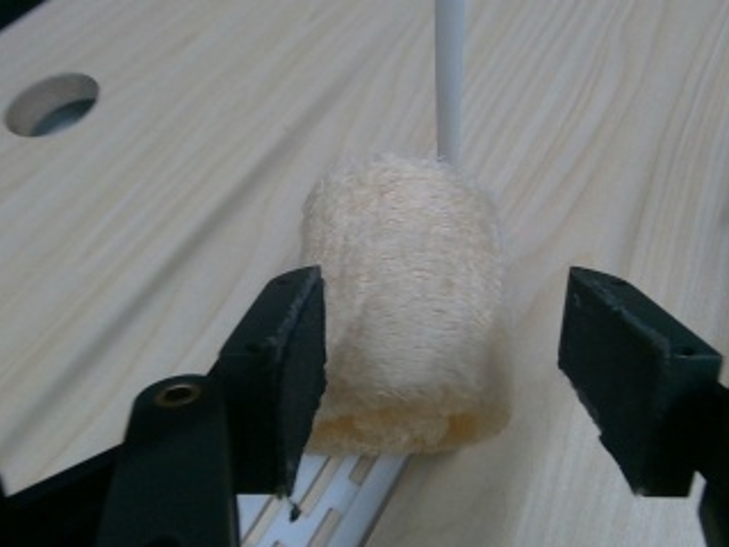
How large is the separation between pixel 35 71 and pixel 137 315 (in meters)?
0.18

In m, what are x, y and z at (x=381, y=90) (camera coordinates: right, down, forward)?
(0.009, -0.093, 0.252)

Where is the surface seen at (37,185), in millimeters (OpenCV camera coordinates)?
(-155, -42, 247)

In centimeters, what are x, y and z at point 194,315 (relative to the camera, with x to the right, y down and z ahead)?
(-6.6, 1.7, 20.0)

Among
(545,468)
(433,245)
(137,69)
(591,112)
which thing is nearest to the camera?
(433,245)

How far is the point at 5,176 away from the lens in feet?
0.83

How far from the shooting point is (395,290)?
0.427ft

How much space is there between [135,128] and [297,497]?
0.655ft

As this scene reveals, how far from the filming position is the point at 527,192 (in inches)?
8.32

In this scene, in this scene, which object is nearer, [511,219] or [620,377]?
[620,377]

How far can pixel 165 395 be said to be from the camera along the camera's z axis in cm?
6.9

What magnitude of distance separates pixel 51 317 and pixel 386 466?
0.487ft

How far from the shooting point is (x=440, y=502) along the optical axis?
15.4 centimetres

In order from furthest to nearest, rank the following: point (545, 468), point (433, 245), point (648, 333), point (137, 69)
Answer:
point (137, 69) → point (545, 468) → point (433, 245) → point (648, 333)

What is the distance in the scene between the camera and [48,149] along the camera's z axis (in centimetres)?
25.9

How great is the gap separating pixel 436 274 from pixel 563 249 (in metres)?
0.09

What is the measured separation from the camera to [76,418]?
0.18 metres

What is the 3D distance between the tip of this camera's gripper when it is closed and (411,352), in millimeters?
20

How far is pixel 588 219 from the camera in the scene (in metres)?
0.20

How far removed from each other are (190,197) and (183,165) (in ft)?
0.07

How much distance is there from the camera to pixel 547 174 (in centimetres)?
21.5

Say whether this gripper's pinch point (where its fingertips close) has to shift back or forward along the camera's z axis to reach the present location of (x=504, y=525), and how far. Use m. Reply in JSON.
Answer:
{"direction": "forward", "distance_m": 0.036}

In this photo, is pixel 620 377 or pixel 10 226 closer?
pixel 620 377

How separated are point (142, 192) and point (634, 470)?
228 mm

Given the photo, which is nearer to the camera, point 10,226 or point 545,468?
point 545,468

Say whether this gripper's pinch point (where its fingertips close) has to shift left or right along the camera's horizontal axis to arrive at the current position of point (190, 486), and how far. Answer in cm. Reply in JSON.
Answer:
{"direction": "left", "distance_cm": 3.7}

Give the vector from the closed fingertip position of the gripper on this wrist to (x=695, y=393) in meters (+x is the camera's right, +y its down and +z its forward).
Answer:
(0.031, 0.010, -0.042)
